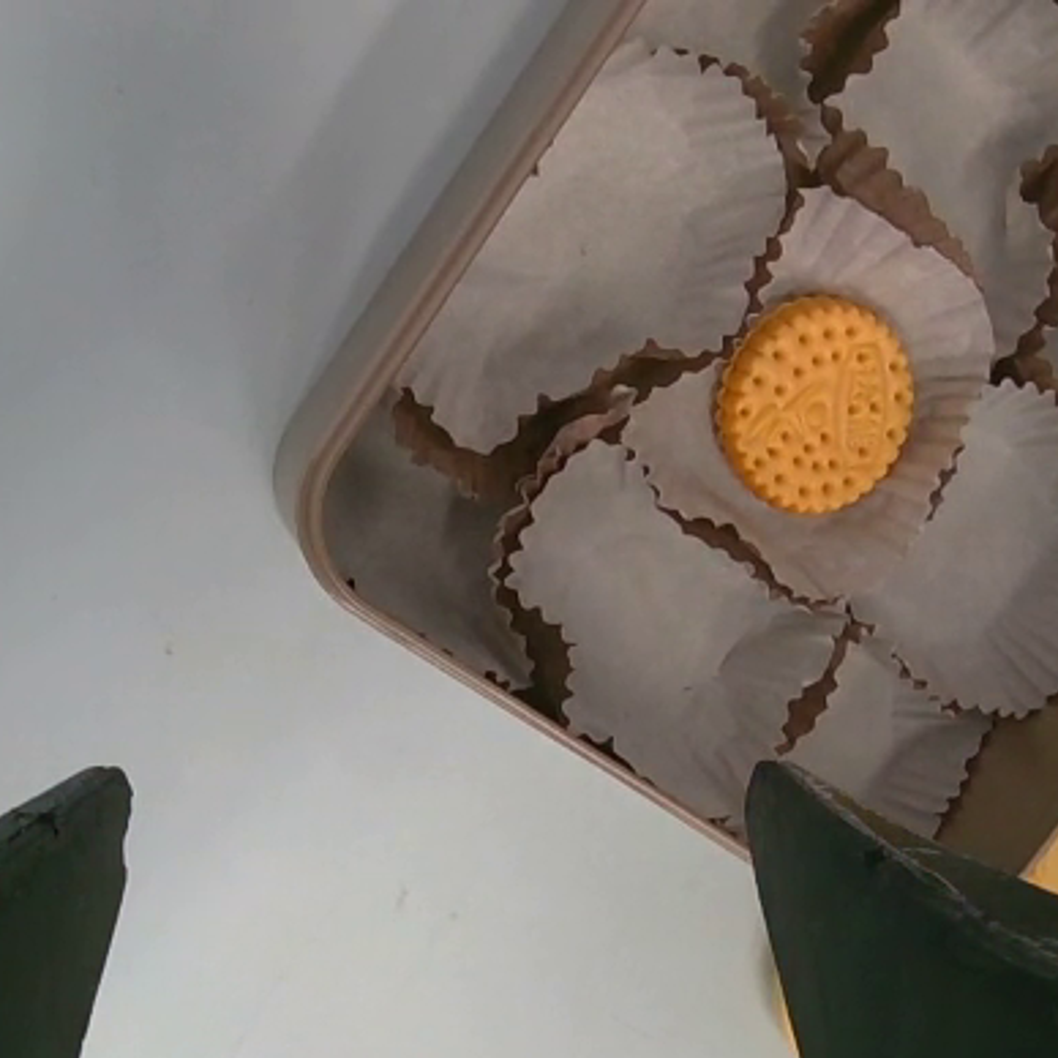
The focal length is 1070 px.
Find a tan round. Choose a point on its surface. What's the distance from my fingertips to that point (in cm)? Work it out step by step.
Where the fingertips would meet: at (435, 789), depth ≈ 14.9 cm
Tan round: at (816, 380), depth ≈ 24.1 cm
Ahead = object depth - fingertip depth = 24.1 - 14.9 = 9.2 cm
Right of the fingertips ≈ 8.5 cm
Down from the fingertips ≈ -8.2 cm
Total distance = √(ahead² + right² + down²) = √(9.2² + 8.5² + (-8.2)²) = 15.0 cm
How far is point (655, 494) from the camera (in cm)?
23.2
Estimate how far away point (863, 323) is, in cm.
24.0
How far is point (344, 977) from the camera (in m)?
0.271
